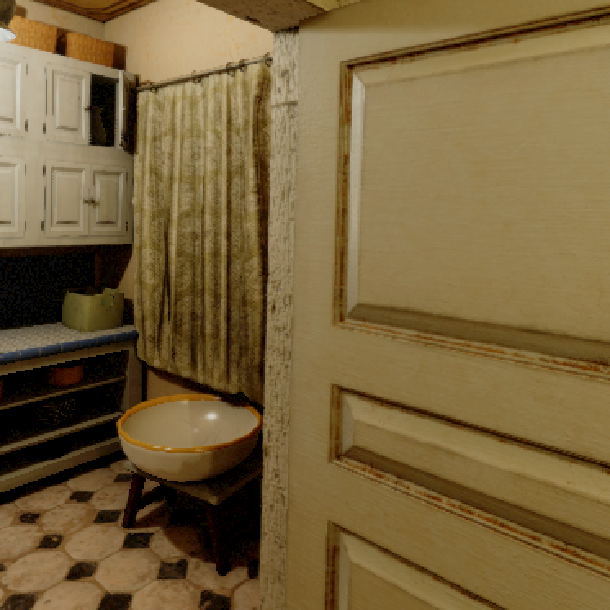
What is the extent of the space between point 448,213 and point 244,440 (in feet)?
5.38

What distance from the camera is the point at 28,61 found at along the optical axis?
8.79 feet

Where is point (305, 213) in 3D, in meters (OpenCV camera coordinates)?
(0.00, -0.26, 1.42)

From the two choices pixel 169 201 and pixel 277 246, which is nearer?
pixel 277 246

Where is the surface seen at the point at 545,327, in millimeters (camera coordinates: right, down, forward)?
(474, 35, 1084)

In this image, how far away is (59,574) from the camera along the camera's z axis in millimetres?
2413

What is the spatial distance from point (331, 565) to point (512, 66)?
132cm

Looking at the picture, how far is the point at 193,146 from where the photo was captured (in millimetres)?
2827

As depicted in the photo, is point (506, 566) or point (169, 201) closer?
point (506, 566)

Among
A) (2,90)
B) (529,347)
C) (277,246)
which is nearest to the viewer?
(529,347)

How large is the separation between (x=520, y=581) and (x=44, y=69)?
312cm

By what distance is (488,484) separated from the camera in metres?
1.21

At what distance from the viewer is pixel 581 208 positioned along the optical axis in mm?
1008

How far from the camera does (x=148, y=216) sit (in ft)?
10.3

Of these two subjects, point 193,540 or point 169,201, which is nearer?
point 193,540

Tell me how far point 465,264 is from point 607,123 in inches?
15.1

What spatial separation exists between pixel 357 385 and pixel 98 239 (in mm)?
2391

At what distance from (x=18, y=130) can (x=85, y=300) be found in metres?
1.07

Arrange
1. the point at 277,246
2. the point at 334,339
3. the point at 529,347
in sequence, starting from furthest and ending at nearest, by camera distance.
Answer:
the point at 277,246 → the point at 334,339 → the point at 529,347

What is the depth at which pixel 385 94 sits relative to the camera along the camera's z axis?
4.01 ft

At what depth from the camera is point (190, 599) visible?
7.63ft

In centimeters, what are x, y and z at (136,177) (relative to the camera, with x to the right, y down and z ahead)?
(-107, -82, 318)

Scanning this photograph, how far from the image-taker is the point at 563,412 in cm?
109
